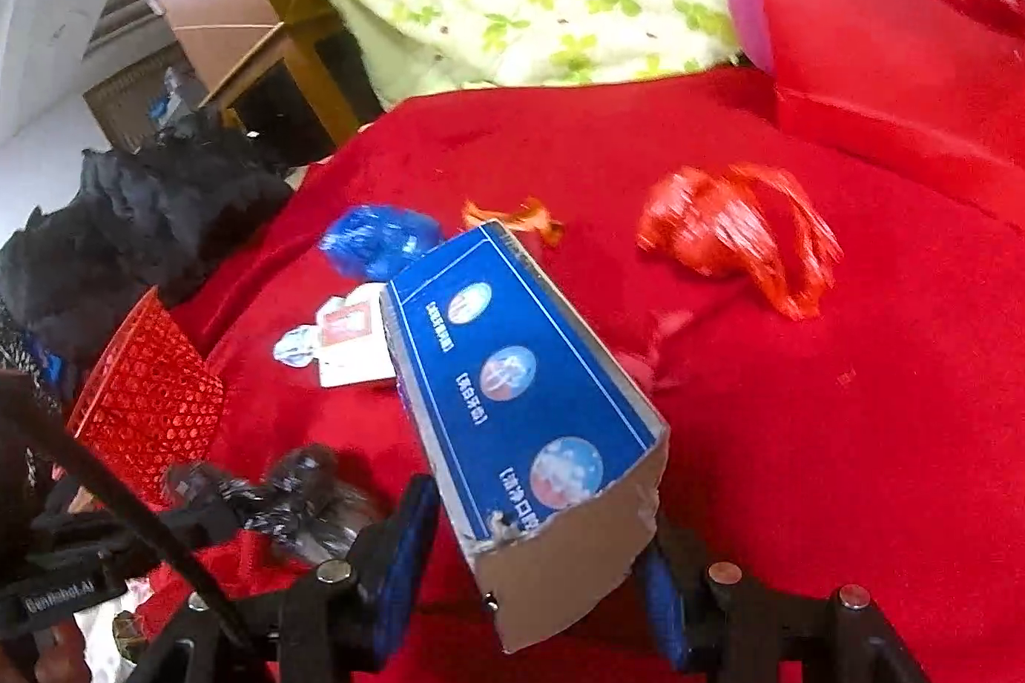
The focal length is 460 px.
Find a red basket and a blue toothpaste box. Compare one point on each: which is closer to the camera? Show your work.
Red basket: at (147, 408), depth ≈ 30.3 cm
Blue toothpaste box: at (546, 451), depth ≈ 8.0 cm
Comparison: 8.0 < 30.3
Closer to the camera: blue toothpaste box
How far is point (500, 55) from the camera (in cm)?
74.7
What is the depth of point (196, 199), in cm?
57.1
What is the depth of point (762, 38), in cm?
39.8
